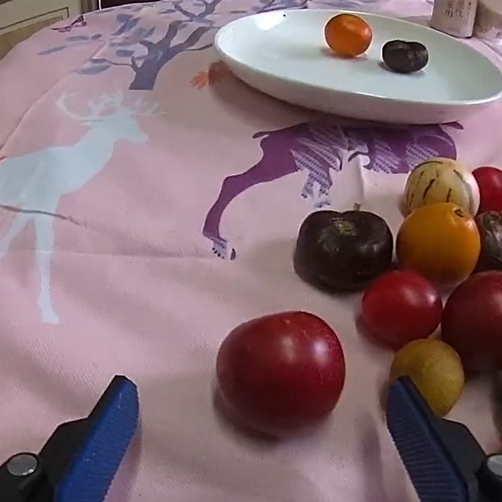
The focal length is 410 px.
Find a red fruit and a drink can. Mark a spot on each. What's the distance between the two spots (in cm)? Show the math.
Red fruit: pixel (281, 370), depth ~ 11.5 cm
Drink can: pixel (455, 6), depth ~ 43.8 cm
Gap across the image ~ 48.6 cm
Depth gap = 43.8 - 11.5 = 32.3 cm
Distance = sqrt(gap across the image**2 + depth gap**2) = sqrt(48.6**2 + 32.3**2) = 58.4 cm
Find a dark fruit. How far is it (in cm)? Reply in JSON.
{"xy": [405, 56], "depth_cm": 32.0}
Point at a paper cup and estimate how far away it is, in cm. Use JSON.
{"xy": [495, 13], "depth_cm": 43.3}
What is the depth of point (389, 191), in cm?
22.0
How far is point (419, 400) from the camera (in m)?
0.100
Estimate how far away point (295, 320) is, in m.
0.124
